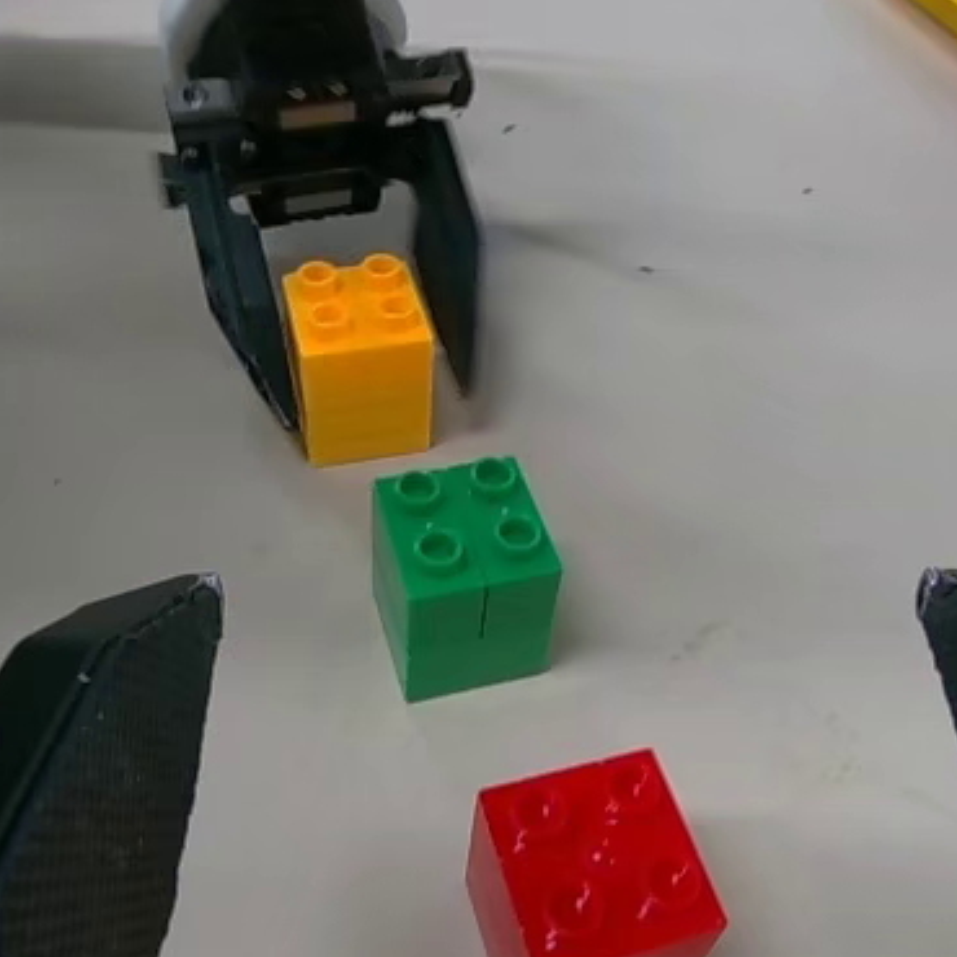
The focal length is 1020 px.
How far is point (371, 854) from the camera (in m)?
0.183
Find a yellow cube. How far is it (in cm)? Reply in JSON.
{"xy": [360, 327], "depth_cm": 22.9}
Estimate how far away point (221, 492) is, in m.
0.238
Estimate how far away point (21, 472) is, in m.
0.238
